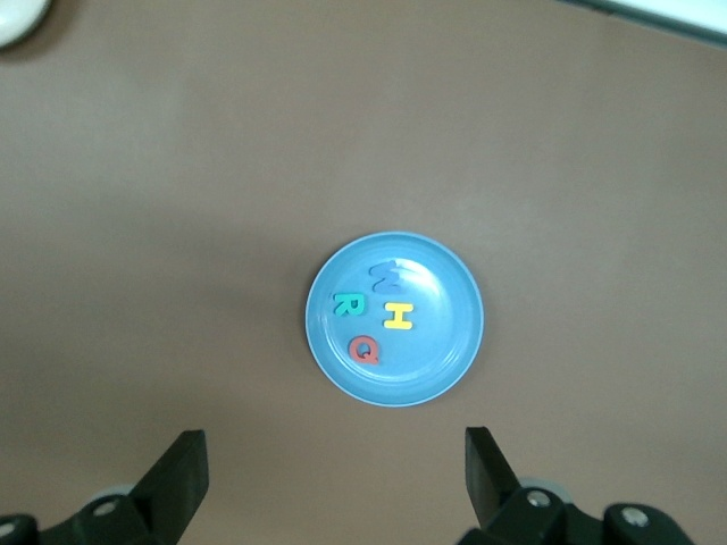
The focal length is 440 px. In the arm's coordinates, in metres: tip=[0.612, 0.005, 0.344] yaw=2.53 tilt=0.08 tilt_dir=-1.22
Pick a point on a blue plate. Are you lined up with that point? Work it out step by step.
Blue plate: pixel (394, 311)
Going straight down, the gripper lands at: (374, 305)
Offset right in the picture ~ 0.023 m
Offset up in the picture ~ -0.006 m
Picture right, in the arm's axes = (cos(yaw), sin(yaw)) = (cos(2.53), sin(2.53)) = (-0.819, 0.574)
Picture up, in the arm's axes = (-sin(yaw), cos(yaw)) = (-0.574, -0.819)
Move = offset right * picture right + offset up * picture up = 0.023 * (-0.819, 0.574) + (-0.006) * (-0.574, -0.819) = (-0.015, 0.018) m
Goal = tip + move = (0.612, 0.005) + (-0.015, 0.018) = (0.597, 0.023) m
Distance to move = sqrt((-0.015)**2 + 0.018**2) = 0.023 m
Lined up (within 0.02 m)? 0.023 >= 0.02, so no
